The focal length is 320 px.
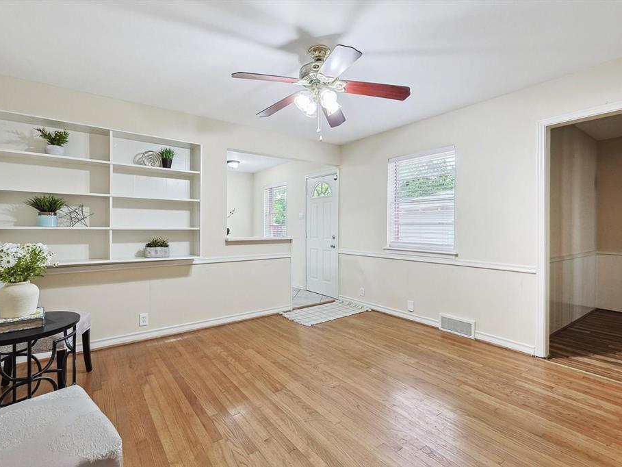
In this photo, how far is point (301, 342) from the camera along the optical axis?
134 inches

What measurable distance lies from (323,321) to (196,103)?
3.00m

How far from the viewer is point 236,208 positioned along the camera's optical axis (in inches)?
296

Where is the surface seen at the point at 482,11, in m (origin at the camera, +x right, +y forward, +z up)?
(1.07, 2.03, 1.38)

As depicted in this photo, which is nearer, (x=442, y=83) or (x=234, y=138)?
(x=442, y=83)

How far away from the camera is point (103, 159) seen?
3204 mm

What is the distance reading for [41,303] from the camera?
282cm

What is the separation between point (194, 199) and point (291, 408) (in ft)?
8.35

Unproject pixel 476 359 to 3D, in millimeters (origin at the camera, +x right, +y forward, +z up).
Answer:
(1541, 3035, -1172)

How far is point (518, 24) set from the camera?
85.4 inches

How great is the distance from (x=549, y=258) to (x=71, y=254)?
4.59m

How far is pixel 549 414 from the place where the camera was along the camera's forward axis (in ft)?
7.03

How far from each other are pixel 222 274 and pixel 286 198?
2.99 metres

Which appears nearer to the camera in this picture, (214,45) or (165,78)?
(214,45)

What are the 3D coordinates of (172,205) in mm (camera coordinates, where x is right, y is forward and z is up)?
(-1640, 3689, 327)

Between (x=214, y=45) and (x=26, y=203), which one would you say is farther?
(x=26, y=203)

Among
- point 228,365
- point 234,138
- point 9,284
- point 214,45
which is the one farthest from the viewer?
point 234,138

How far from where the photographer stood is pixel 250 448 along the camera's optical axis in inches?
69.1

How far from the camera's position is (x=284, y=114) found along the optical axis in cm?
375

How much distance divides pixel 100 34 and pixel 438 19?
7.52 feet

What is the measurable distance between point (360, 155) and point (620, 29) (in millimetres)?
2999

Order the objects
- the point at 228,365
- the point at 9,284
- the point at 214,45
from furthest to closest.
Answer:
the point at 228,365, the point at 214,45, the point at 9,284

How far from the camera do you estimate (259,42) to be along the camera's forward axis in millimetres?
2291
